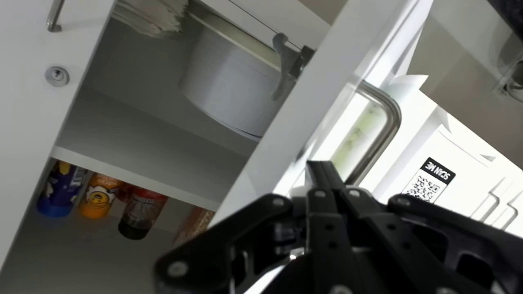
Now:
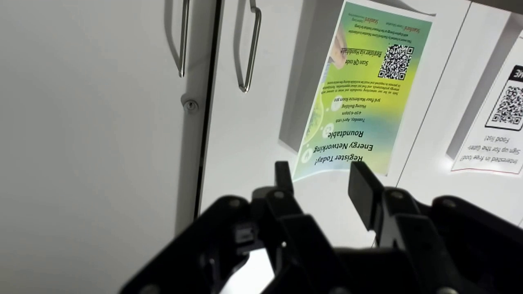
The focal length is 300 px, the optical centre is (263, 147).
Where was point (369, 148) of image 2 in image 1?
hidden
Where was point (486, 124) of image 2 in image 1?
hidden
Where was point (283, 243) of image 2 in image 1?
on the gripper
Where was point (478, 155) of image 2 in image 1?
hidden
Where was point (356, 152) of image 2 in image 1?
hidden
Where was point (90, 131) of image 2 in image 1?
out of view
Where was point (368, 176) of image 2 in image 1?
on the gripper
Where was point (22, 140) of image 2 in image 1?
out of view
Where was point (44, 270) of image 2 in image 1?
out of view
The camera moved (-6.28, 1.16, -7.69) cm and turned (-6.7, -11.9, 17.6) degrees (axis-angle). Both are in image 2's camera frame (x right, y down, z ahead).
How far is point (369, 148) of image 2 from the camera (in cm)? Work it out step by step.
Match in image 1: hidden, so can't triangulate
Depth by eye ≈ 52.8 cm
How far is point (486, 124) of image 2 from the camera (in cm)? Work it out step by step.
Match in image 1: hidden, so can't triangulate
Depth by eye ≈ 56.6 cm
